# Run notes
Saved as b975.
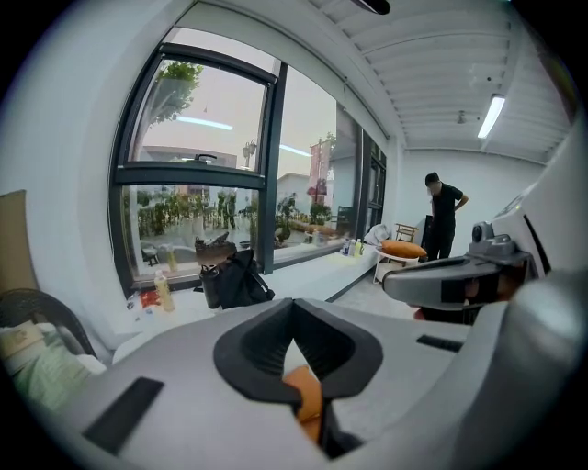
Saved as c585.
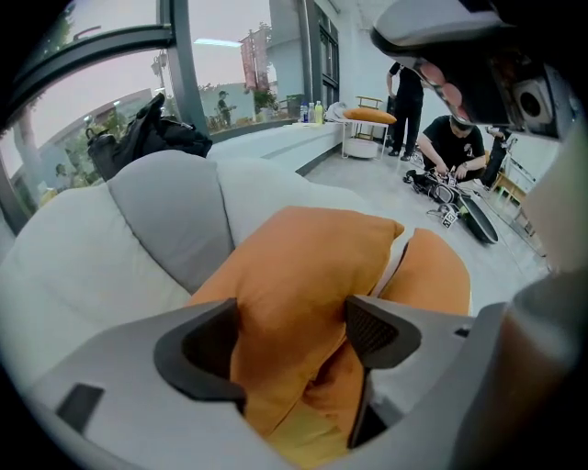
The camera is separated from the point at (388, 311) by 6 cm.
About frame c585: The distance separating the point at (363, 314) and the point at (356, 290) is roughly 3 cm.
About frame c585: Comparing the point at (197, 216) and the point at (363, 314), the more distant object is the point at (197, 216).
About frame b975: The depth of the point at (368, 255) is 163 cm.
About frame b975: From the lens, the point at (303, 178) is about 118 cm away.
